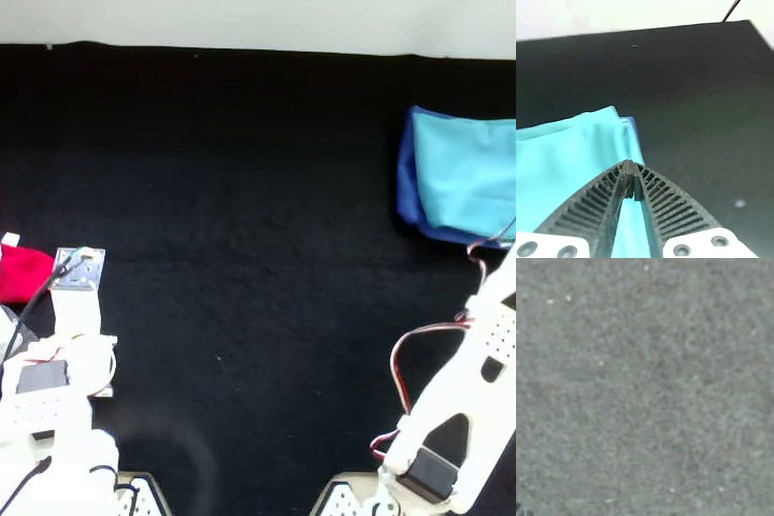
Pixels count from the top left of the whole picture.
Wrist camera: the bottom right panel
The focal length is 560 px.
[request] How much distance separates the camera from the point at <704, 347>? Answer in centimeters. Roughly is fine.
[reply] 16
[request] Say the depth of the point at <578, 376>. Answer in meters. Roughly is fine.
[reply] 0.15
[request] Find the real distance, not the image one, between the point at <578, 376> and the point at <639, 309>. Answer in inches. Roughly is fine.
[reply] 1
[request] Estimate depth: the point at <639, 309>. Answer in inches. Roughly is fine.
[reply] 6
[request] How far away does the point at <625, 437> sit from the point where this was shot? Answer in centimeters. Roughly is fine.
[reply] 16
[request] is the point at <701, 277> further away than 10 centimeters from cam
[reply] Yes
